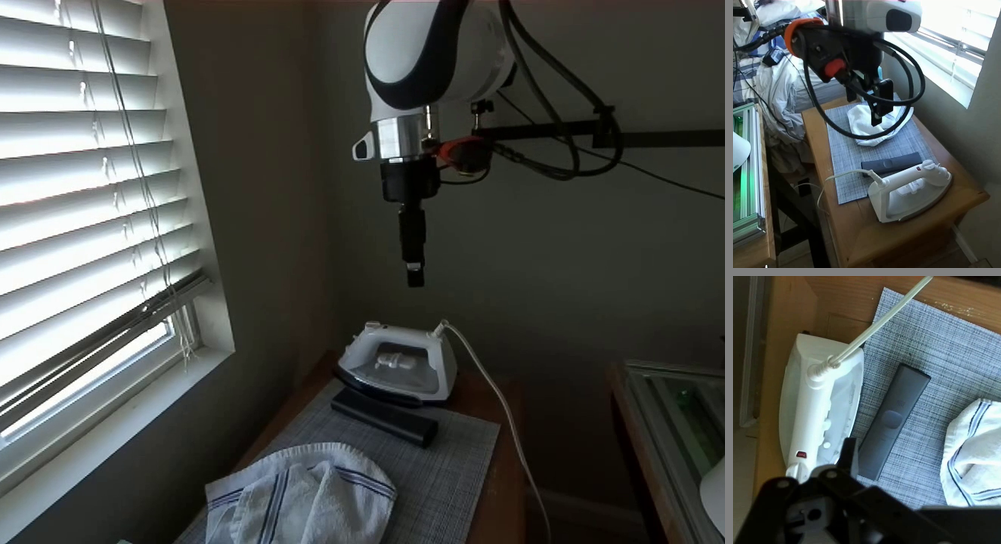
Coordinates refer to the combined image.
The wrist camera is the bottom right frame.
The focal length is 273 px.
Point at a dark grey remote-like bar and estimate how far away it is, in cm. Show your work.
Pixel: (893, 421)
Edge pixels: (862, 476), (916, 369)
Apparent span = √((916 − 862)² + (476 − 369)²) = 120 px
True span ≈ 19.0 cm
Distance from the camera = focal length × true span ÷ apparent span = 273 × 19.0 ÷ 120 = 43.2 cm
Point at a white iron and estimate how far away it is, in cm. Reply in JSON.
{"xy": [807, 410], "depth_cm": 30.1}
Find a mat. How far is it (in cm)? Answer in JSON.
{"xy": [930, 339], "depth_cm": 41.5}
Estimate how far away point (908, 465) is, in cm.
46.8
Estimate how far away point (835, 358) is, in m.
0.253
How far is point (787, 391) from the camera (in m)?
0.378
